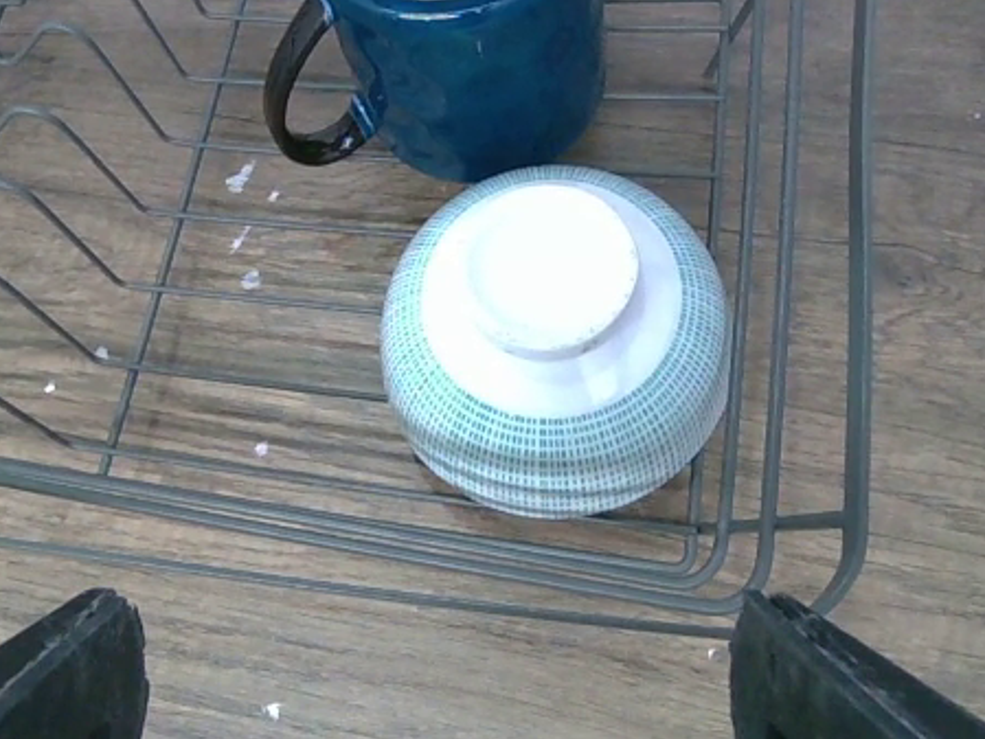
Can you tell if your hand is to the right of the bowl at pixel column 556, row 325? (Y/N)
N
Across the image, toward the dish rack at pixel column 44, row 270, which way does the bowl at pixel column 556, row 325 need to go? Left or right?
left
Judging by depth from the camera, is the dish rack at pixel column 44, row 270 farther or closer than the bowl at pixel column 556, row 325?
farther
